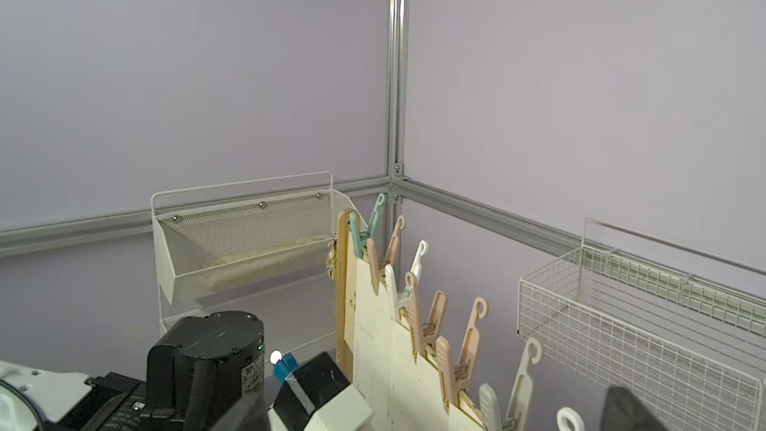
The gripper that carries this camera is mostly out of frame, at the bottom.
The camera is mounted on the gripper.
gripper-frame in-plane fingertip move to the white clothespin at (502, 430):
1.5 inches right, 5.9 inches down.
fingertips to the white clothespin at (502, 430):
7.3 inches.
